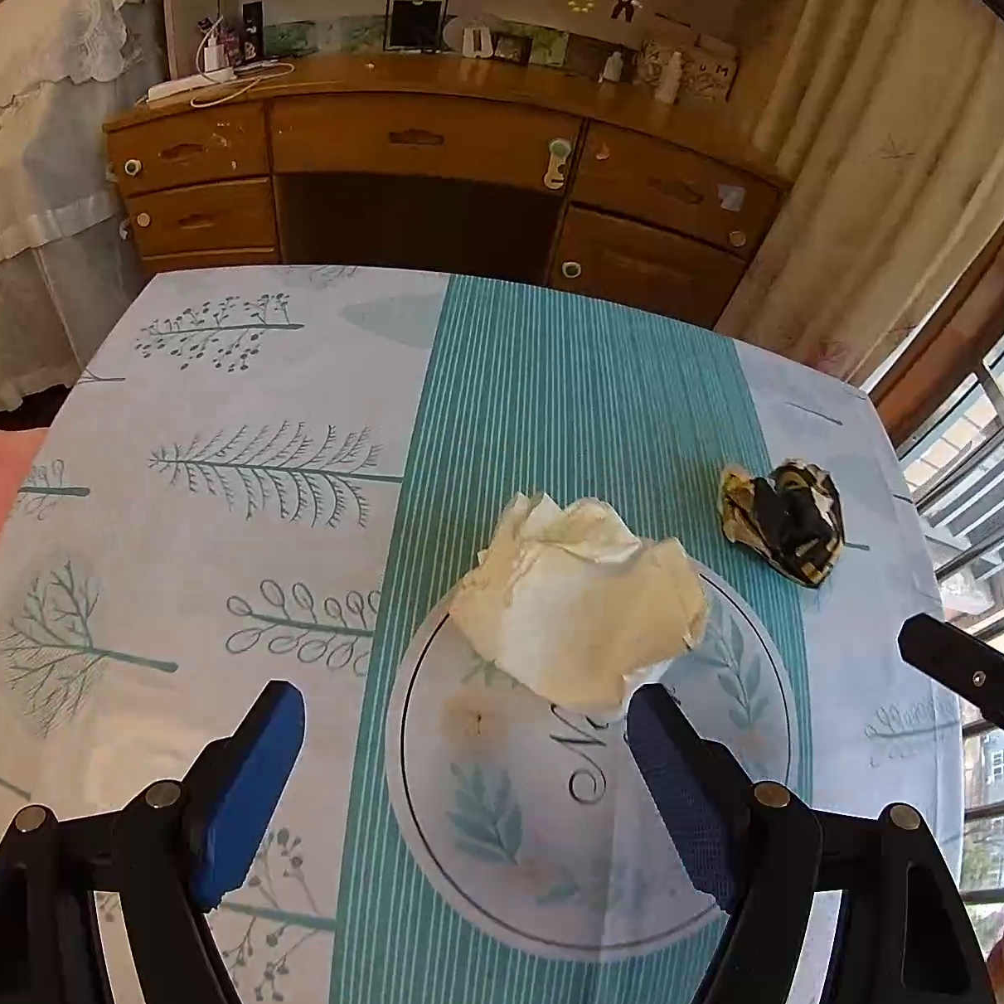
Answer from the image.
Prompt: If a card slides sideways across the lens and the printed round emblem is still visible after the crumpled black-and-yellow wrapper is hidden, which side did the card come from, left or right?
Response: right

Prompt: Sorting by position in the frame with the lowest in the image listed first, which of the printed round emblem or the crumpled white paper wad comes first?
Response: the printed round emblem

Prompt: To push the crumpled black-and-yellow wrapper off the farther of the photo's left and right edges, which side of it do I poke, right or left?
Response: right

